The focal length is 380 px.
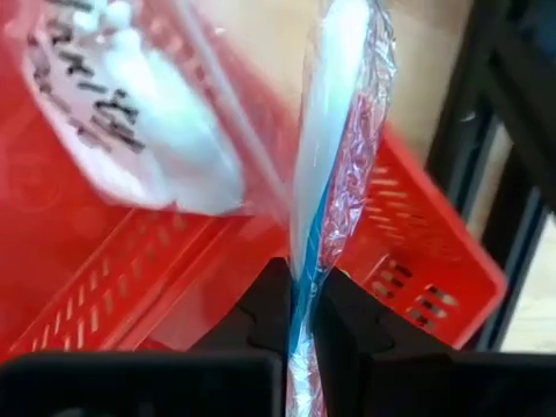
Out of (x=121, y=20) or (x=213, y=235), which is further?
(x=213, y=235)

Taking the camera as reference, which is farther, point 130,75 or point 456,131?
point 456,131

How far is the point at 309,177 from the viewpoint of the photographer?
7.6cm

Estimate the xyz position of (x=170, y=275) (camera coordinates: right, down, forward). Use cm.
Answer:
(-3.2, 2.0, 11.1)

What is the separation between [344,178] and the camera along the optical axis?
80mm

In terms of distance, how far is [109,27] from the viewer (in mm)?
74

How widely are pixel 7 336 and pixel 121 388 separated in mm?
150

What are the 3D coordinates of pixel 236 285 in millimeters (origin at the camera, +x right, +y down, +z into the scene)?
(-20, 37, 179)

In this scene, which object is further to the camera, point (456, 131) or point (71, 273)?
point (456, 131)

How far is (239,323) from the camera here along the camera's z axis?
0.07 m

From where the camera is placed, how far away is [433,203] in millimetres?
138

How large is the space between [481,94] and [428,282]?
91 millimetres

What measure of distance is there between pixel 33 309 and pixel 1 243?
3.0 centimetres

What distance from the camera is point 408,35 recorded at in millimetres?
180

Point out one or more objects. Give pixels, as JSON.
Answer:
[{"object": "clear crinkled wrapper", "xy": [345, 138]}]

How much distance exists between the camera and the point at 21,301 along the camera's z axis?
148 millimetres

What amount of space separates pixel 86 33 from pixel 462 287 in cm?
16.7

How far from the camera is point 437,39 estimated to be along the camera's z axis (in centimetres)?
18.6
